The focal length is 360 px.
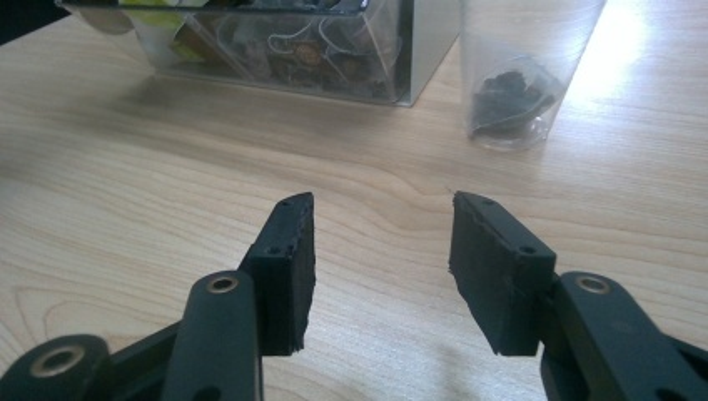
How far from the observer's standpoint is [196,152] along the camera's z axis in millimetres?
243

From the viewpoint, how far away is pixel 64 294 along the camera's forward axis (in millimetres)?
176

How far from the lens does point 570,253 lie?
153 millimetres

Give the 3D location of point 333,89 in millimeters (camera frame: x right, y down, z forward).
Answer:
(-14, -77, 252)

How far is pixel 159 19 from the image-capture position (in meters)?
0.241

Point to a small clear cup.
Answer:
(521, 71)

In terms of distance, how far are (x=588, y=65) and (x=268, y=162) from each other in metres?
0.226

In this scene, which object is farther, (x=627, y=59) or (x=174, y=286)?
(x=627, y=59)

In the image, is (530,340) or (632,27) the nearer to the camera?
(530,340)

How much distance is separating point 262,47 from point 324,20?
0.200 feet

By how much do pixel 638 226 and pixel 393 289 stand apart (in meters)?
0.111

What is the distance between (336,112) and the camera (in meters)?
0.252

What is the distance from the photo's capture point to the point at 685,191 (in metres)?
0.166

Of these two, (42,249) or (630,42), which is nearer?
(42,249)

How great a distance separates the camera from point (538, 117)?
187mm

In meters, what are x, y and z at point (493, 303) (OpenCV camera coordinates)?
(0.031, 0.023, 0.079)

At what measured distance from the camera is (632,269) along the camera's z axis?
144 millimetres

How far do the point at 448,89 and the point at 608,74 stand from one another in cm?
10.3
